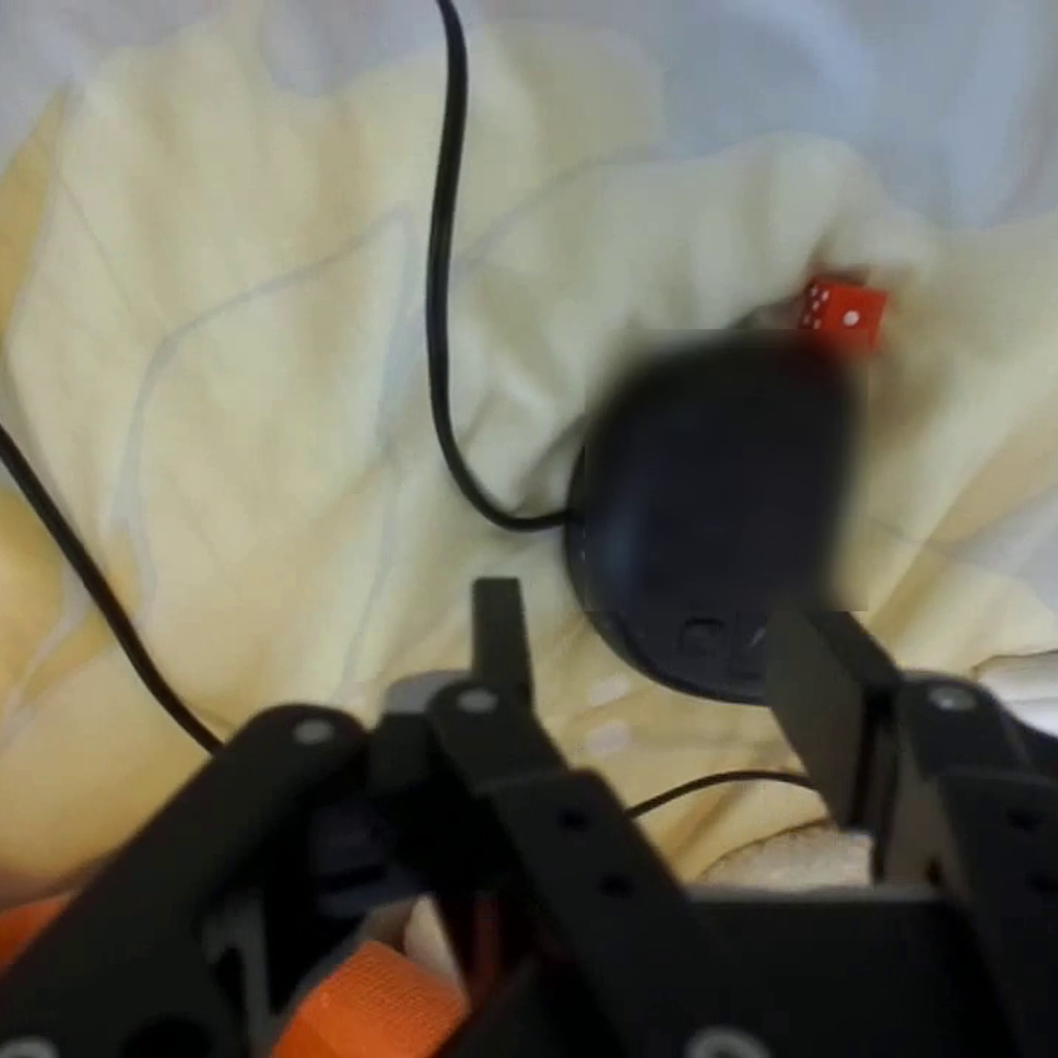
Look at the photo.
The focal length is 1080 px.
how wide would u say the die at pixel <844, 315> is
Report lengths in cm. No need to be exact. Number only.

2

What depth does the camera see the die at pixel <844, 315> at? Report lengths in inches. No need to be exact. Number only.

11

